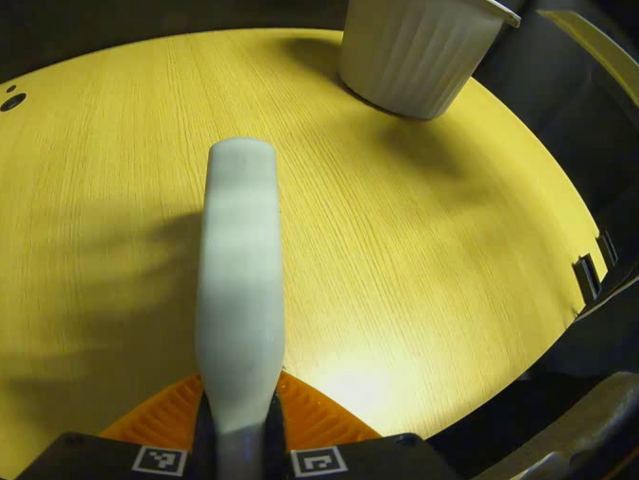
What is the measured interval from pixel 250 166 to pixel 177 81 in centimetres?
32.7

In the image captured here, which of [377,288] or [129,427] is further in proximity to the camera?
[377,288]

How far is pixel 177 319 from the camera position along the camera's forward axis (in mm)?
189

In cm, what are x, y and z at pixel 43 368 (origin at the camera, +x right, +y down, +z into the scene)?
(-19.4, 11.5, 13.4)

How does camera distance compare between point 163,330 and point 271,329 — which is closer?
point 271,329

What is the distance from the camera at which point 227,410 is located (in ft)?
0.32

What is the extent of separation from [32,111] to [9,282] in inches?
12.93

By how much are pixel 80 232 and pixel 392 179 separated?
0.31 metres

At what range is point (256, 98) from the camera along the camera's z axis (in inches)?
13.19

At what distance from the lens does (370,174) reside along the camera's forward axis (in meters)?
0.30

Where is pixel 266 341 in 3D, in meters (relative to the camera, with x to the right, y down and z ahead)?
(-0.018, 0.043, 0.105)

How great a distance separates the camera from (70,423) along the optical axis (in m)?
0.12

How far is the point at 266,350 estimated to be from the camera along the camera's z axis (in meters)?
0.10

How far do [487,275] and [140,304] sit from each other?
322 millimetres

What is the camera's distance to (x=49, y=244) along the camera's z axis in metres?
0.18

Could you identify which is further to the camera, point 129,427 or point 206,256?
point 206,256

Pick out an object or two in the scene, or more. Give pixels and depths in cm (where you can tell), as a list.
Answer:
- small broom (241,269): 11.1 cm
- wooden desktop (58,250): 18.3 cm
- bin (411,37)

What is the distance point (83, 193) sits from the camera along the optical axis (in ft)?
0.71
